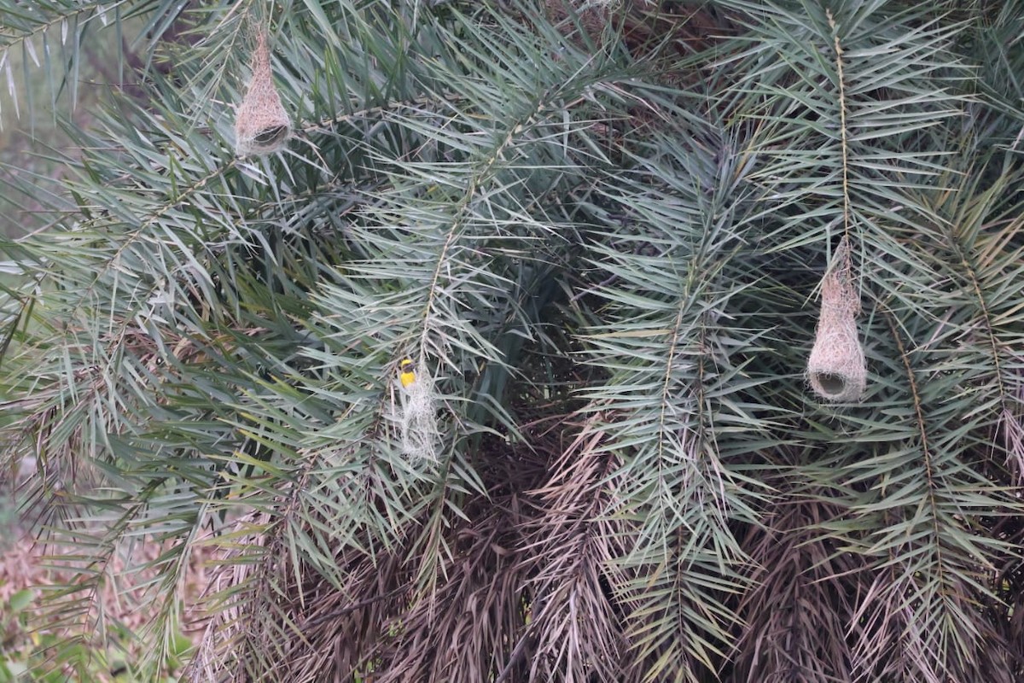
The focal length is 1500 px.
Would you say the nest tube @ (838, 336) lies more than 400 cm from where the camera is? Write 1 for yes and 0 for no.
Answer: 0
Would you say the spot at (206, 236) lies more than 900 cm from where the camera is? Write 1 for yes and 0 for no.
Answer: 0
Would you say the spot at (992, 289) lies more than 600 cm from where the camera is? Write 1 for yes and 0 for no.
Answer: 0
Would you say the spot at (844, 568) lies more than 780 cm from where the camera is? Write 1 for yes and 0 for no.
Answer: 0
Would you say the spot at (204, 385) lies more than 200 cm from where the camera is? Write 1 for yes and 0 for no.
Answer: 1
